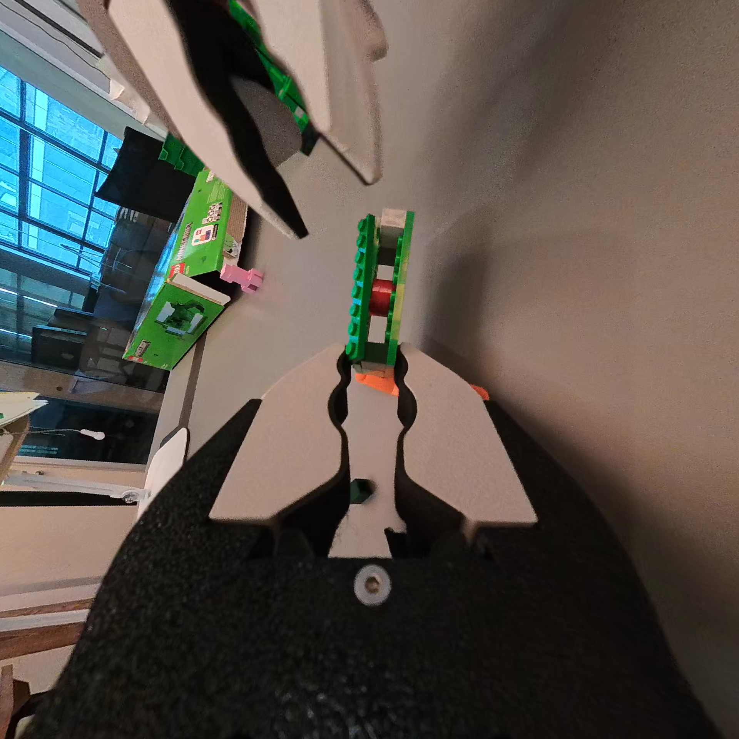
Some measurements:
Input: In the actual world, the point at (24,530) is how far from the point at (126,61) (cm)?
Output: 389.8
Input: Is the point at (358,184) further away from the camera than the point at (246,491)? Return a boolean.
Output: True
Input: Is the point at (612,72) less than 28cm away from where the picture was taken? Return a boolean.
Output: True
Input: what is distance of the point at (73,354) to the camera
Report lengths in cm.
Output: 348.7
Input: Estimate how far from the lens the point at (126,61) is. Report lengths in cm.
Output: 11.4
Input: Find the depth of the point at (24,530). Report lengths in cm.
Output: 252.0
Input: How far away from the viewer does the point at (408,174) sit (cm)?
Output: 20.4
